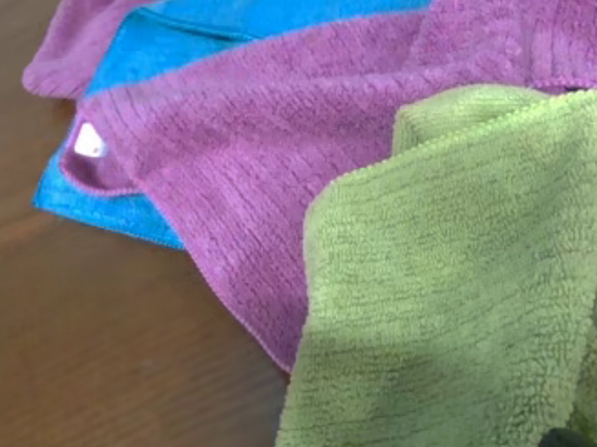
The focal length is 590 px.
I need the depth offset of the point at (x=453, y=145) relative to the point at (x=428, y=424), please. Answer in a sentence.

The point at (x=453, y=145) is farther from the camera than the point at (x=428, y=424) by 0.038 m.

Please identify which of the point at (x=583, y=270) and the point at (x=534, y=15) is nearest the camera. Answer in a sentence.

For the point at (x=583, y=270) versus the point at (x=534, y=15), closer to the camera is the point at (x=583, y=270).

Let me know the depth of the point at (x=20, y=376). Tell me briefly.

The scene depth at the point at (x=20, y=376) is 0.253 m.

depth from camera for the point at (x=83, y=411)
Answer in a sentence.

The z-distance from the camera to the point at (x=83, y=411) is 0.235 m.

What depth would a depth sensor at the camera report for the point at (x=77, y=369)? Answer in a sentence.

The camera is separated from the point at (x=77, y=369) by 0.249 m.

